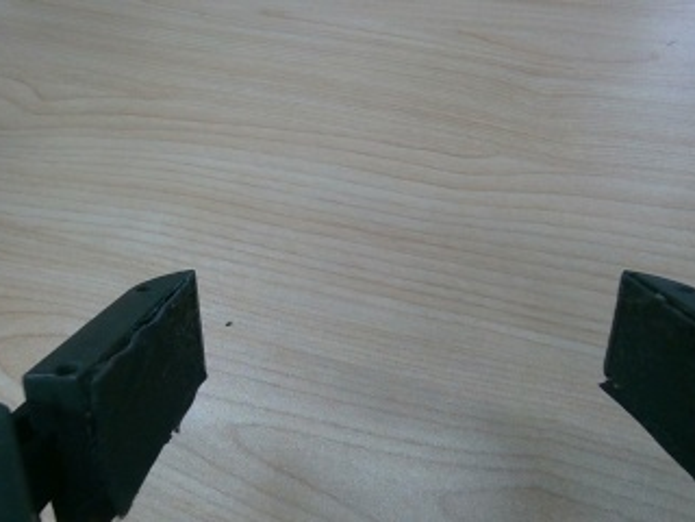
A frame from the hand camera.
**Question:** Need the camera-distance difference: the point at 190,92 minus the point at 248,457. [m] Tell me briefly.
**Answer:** Depth difference is 0.105 m.

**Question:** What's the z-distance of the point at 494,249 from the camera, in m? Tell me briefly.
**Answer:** 0.161 m, roughly.

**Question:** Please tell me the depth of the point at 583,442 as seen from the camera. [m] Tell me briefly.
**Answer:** I'd estimate 0.122 m.

